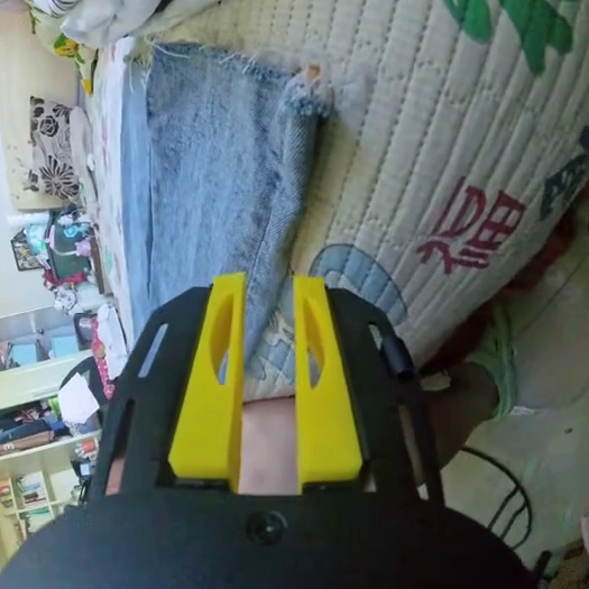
> What's the depth of the spot at pixel [65, 432] in this frame?
201.1 cm
> From the camera's point of view, is the frayed hem more than 9.4 cm away? (yes/no)
yes
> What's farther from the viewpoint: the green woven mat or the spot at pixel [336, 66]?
The camera can't see the green woven mat from here.
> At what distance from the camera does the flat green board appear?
I can't see the flat green board here.
